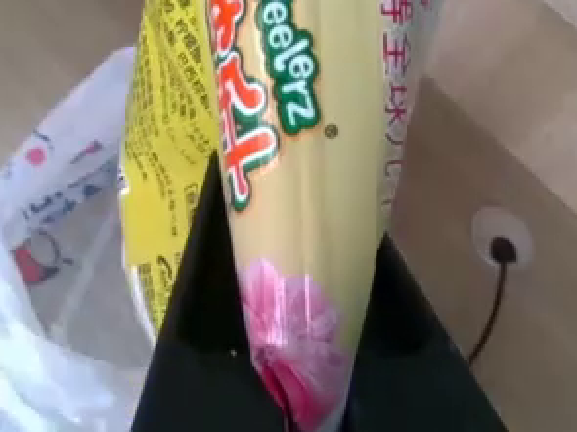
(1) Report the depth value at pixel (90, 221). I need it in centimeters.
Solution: Roughly 46 centimeters.
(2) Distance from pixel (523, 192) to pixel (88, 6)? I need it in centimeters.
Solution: My estimate is 40 centimeters.
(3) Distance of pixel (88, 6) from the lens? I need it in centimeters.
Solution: Roughly 51 centimeters from the viewpoint.
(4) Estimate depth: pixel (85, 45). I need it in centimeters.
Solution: I'd estimate 49 centimeters.
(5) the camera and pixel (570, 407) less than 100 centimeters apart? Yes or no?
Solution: yes
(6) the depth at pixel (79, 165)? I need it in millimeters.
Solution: 392 millimeters or so.
